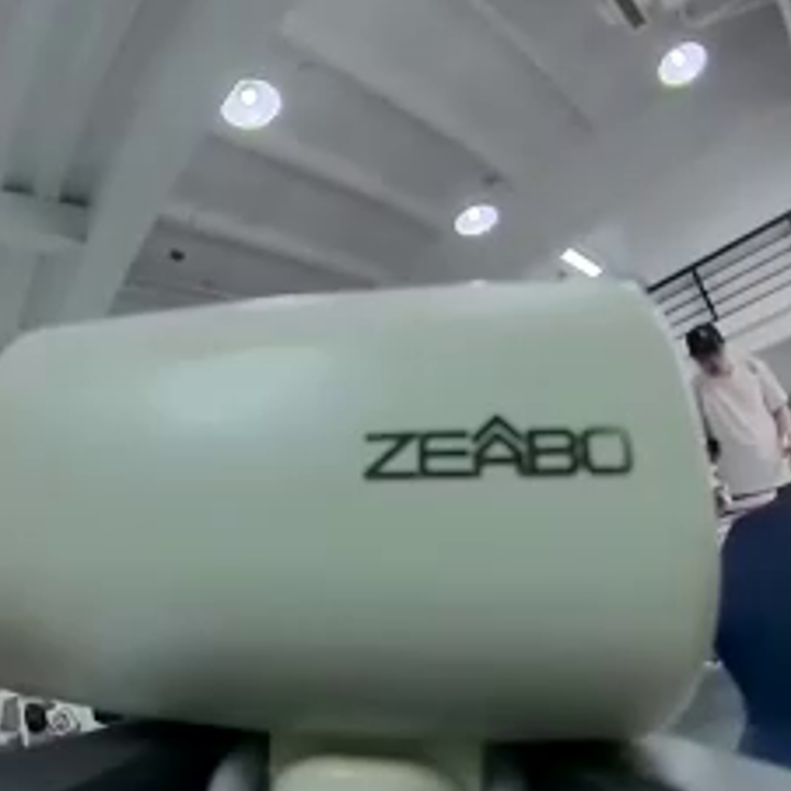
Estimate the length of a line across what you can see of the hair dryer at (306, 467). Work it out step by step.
Real size ≈ 6.5 cm
Opposite edges: (301, 299), (315, 726)
Apparent size = √((315 - 301)² + (726 - 299)²) = 427 px
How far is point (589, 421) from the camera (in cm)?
6.5
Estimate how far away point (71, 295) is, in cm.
210.8
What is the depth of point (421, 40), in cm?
455.5
